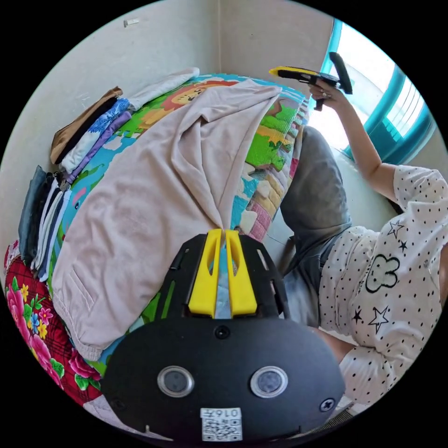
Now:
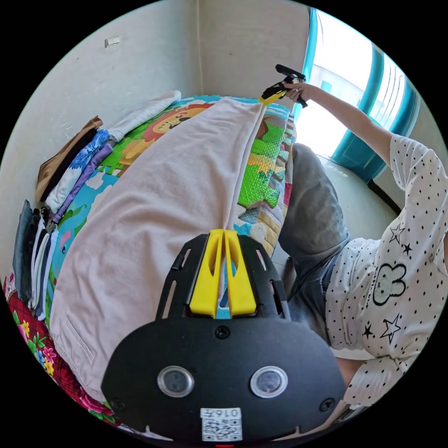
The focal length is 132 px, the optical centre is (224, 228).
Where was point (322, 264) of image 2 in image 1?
[322, 242]
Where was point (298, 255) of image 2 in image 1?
[300, 229]
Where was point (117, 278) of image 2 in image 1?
[131, 220]
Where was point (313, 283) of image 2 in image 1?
[311, 258]
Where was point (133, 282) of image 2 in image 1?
[146, 223]
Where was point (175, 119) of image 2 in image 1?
[193, 92]
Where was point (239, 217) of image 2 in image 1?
[248, 174]
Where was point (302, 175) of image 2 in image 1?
[309, 154]
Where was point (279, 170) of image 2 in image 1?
[287, 143]
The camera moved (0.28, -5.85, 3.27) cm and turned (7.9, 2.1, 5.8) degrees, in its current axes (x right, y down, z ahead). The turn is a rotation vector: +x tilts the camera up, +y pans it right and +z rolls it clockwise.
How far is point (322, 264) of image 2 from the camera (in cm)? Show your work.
Match in image 1: (322, 242)
Lens distortion: too large to triangulate
Estimated depth ≈ 39.1 cm
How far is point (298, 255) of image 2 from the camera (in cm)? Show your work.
Match in image 1: (300, 229)
Lens distortion: too large to triangulate
Estimated depth ≈ 45.9 cm
